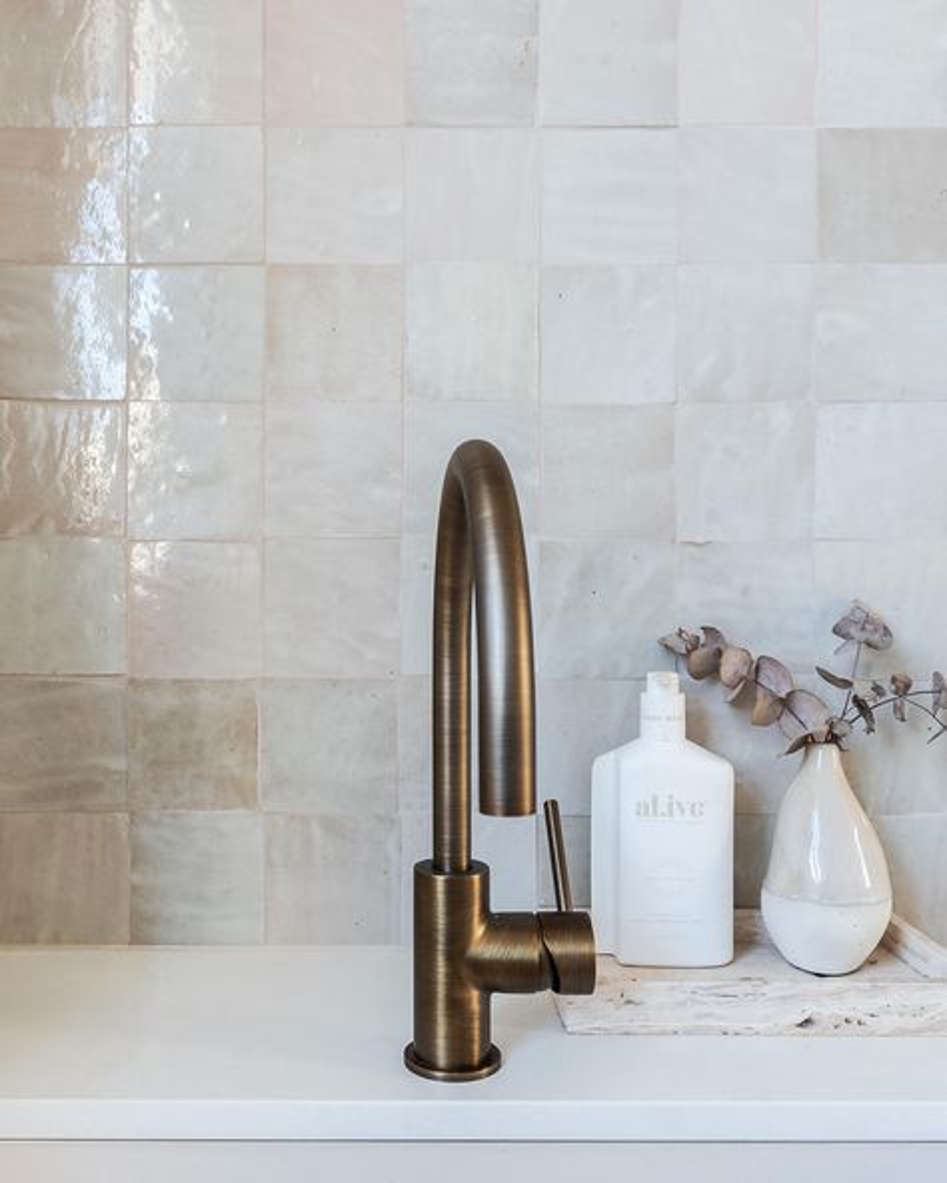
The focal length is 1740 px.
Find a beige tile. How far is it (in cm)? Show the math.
Position in the image: (746, 472)
Endpoints: (700, 540), (790, 404)
Span in pixels = sqrt((790 - 700)^2 + (540 - 404)^2) = 163 px
Real span: about 11.7 cm
Distance from the camera = focal length * real span / span in pixels = 1740 * 11.7 / 163 = 124.9 cm
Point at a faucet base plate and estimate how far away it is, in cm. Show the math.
Position in the image: (452, 1076)
Endpoints: (404, 1064), (496, 1068)
Span in pixels = sqrt((496 - 404)^2 + (1068 - 1064)^2) = 92 px
Real span: about 5.4 cm
Distance from the camera = focal length * real span / span in pixels = 1740 * 5.4 / 92 = 102.1 cm
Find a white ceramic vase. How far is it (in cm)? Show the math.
Position in the image: (826, 872)
Endpoints: (820, 744), (830, 972)
Span in pixels = sqrt((830 - 820)^2 + (972 - 744)^2) = 228 px
Real span: about 14.9 cm
Distance from the camera = focal length * real span / span in pixels = 1740 * 14.9 / 228 = 113.7 cm
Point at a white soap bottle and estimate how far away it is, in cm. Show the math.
Position in the image: (662, 842)
Endpoints: (658, 674), (666, 964)
Span in pixels = sqrt((666 - 658)^2 + (964 - 674)^2) = 290 px
Real span: about 19.4 cm
Distance from the camera = focal length * real span / span in pixels = 1740 * 19.4 / 290 = 116.4 cm
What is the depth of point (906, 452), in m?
1.254
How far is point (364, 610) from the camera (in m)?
1.254
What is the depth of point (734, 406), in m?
1.253
